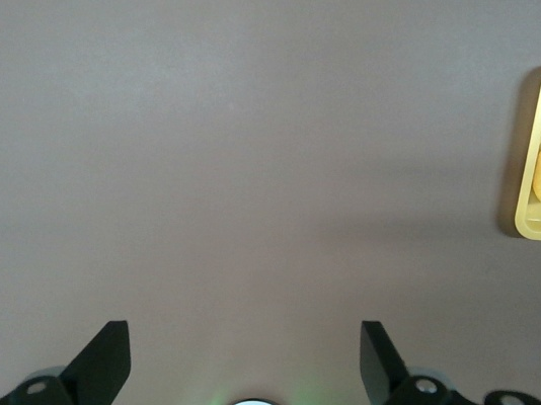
Is the camera more than 140 centimetres away from the tray at (535, 145)? True or false?
False

which is deeper the surface at (91, 345) or the surface at (180, 400)
The surface at (180, 400) is the farther one.

Is the surface at (226, 386) further back in the scene than the surface at (47, 47)? True or false?
True

Along the viewing direction, how far away is the surface at (528, 267)? I need it in centimeters.
Maybe 63.5 centimetres.

Who is nearer to the camera, the surface at (202, 103) or the surface at (180, 340)?
That's the surface at (202, 103).

Could you work out the distance between the tray at (535, 145) and the surface at (180, 400)? I need it in centimeters.
Estimated: 74.8 centimetres.

What distance separates the surface at (91, 345) from the surface at (226, 386)? I need it in centimeters.
Best guess: 66.7 centimetres.

